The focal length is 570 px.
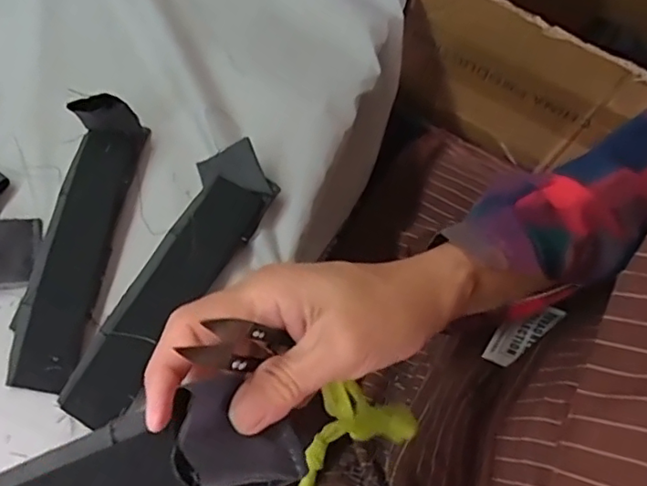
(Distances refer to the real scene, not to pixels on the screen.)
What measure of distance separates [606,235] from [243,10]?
12.66 inches

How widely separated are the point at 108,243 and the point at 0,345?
3.85 inches

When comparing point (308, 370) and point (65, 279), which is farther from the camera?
point (65, 279)

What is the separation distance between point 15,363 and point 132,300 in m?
0.085

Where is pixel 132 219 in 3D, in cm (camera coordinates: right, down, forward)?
(-13.8, -1.7, 40.9)

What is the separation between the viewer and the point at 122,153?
40.9 cm

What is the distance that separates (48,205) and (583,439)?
0.367 m

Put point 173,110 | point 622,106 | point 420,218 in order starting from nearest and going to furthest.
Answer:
point 173,110
point 622,106
point 420,218

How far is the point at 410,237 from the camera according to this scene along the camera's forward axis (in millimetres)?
538

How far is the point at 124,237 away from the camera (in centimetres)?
40.4

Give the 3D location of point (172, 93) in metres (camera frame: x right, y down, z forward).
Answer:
(-0.115, -0.114, 0.435)

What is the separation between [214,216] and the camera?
0.397 meters

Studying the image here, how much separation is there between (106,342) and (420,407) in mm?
237

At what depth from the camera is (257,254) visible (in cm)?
40.5

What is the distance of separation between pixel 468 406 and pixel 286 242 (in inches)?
6.61

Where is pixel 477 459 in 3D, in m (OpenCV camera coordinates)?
(0.096, 0.135, 0.362)

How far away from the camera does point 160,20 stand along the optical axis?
1.467 ft

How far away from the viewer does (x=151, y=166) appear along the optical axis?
42.5 cm

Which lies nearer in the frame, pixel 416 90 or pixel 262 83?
pixel 262 83

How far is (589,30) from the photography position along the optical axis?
107.1 cm

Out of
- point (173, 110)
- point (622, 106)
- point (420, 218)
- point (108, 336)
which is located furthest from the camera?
point (420, 218)

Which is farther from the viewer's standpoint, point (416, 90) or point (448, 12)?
point (416, 90)

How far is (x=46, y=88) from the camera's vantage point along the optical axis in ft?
1.460
